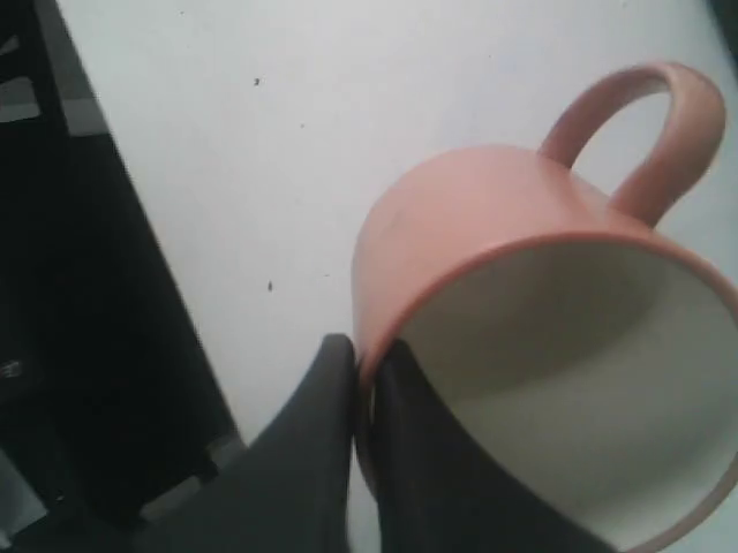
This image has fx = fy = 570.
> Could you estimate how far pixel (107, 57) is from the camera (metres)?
~0.305 metres
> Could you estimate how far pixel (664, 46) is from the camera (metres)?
~0.268 metres
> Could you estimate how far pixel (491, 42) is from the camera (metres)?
~0.276 metres
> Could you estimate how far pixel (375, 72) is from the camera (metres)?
~0.285 metres
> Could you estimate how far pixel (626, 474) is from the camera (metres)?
~0.137 metres
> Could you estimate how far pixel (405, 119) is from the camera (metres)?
~0.283 metres
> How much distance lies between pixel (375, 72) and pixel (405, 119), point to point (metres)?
~0.028 metres
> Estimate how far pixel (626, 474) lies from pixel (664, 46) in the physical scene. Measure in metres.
~0.213 metres
